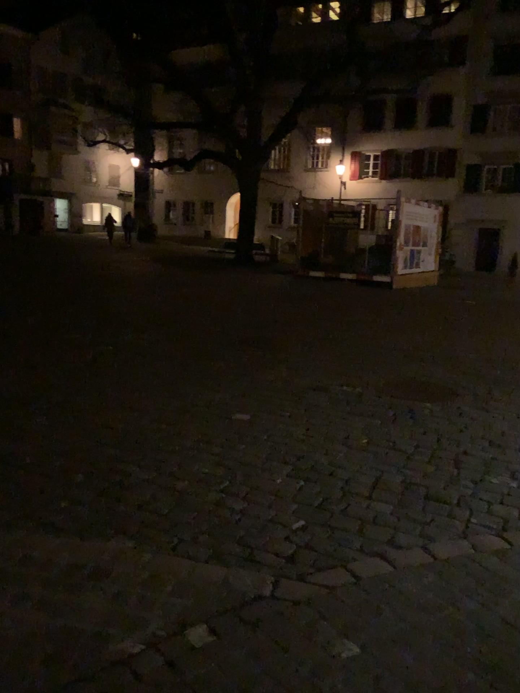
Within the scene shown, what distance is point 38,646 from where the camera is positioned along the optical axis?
1.95 meters

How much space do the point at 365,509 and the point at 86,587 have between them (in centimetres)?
148

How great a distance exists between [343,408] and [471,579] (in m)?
2.34

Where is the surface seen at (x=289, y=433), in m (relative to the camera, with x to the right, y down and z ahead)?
(0.22, 0.68, 4.14)

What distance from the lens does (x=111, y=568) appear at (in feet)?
7.95

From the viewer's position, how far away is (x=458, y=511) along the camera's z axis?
9.94 feet

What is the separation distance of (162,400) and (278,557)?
7.67 feet

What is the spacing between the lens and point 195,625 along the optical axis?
2102 millimetres

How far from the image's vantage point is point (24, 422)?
4059 mm

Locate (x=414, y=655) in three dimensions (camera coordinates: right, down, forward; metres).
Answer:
(0.53, 1.08, 1.96)

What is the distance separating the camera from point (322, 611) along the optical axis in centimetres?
220

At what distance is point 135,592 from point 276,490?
116cm

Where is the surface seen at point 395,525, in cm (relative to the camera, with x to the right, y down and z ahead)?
(69, 94, 289)

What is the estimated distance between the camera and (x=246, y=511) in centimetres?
301

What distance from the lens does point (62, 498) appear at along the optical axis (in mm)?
3020

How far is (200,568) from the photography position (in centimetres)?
247

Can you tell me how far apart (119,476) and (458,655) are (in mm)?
2025
